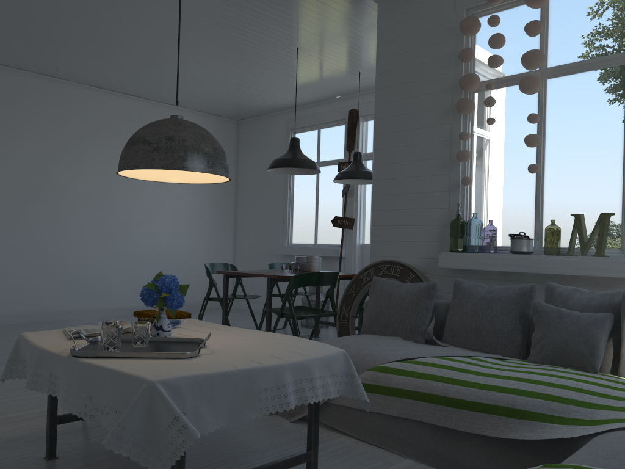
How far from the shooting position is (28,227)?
7949 millimetres

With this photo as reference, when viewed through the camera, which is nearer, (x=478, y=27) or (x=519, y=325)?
(x=519, y=325)

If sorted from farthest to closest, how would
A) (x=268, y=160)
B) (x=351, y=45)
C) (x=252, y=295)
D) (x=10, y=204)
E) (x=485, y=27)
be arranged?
(x=268, y=160) → (x=10, y=204) → (x=252, y=295) → (x=351, y=45) → (x=485, y=27)

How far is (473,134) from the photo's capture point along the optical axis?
463 cm

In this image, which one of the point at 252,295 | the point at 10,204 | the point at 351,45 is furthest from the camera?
the point at 10,204

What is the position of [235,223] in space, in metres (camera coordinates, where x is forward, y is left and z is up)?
(10.63, 1.50, 0.40)

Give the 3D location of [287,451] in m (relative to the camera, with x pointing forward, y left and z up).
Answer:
(3.25, 0.15, -1.25)

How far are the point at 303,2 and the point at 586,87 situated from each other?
9.28ft

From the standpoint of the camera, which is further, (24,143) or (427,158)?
(24,143)

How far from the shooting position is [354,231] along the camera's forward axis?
8.50 meters

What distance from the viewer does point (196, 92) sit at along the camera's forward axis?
28.7ft

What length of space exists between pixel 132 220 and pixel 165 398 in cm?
756

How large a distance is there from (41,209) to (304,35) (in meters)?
4.74

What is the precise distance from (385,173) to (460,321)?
1.80 metres

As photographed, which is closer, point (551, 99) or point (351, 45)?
point (551, 99)

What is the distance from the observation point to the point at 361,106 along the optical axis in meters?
8.45

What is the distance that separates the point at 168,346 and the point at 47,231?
252 inches

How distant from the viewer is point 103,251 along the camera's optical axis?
876 cm

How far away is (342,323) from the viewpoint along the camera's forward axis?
17.5 feet

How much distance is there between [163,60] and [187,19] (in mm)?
1490

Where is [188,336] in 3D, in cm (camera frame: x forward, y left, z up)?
(304, 70, -52)

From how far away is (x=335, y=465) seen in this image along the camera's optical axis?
10.1ft

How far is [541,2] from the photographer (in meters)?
4.08
